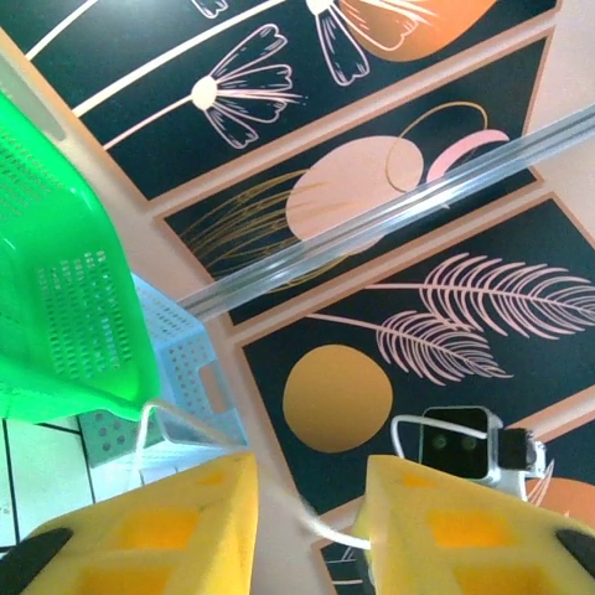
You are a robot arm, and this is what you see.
Seen from the camera, the green basket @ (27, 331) lies at a depth of 0.450 meters.
To line the gripper up with the green basket, it needs to move 0.257 meters to the left.
